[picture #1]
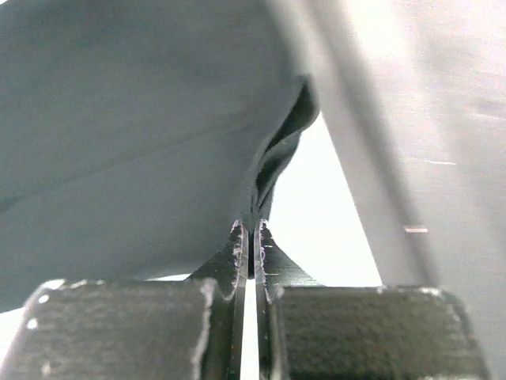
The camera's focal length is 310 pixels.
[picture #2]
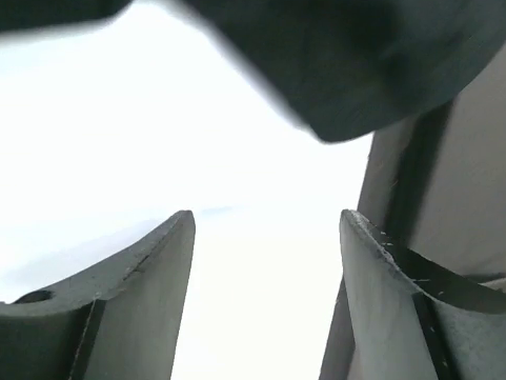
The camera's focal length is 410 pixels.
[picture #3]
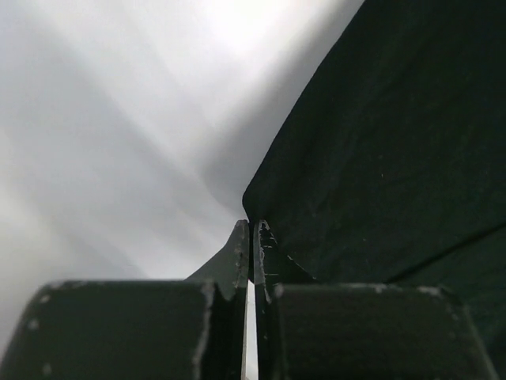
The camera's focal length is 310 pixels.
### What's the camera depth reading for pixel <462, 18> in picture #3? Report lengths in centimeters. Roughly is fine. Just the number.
16

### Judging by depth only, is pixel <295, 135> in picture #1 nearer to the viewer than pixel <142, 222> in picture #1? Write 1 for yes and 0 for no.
1

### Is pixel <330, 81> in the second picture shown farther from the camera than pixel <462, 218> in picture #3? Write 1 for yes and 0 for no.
0

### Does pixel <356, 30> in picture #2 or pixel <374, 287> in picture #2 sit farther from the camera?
pixel <356, 30> in picture #2

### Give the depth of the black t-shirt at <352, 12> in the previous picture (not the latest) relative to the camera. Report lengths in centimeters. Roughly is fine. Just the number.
13

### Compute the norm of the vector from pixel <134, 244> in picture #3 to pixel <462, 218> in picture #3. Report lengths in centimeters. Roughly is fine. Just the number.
22

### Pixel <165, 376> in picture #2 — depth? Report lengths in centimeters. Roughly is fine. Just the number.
12

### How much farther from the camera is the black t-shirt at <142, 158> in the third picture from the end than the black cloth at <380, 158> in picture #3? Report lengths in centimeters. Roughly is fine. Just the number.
3

